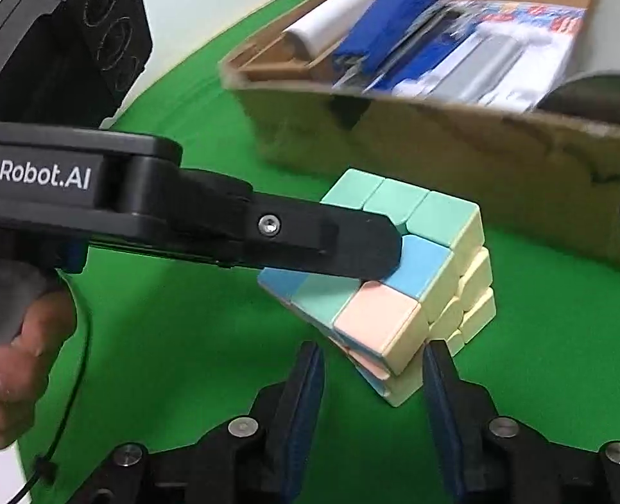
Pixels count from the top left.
Say how much deeper the surface at (x=223, y=164) sits than the box seen at (x=563, y=188). 7.5 in
The surface at (x=170, y=408): how much farther than the surface at (x=489, y=126)? 2.4 in
Check which of the cube seen at (x=422, y=220) and the surface at (x=486, y=451) is farther from the camera. The cube seen at (x=422, y=220)
So how far away from us is the surface at (x=369, y=139) in this picture? 6.3 in
Give the 3D distance separating the cube seen at (x=422, y=220) and the box seen at (x=563, y=188). 2.2 in
What is the direct line distance between the surface at (x=486, y=451) and the surface at (x=489, y=126)? 3.7 in
How much distance separates the camera from the surface at (x=155, y=390)? 7.1 in
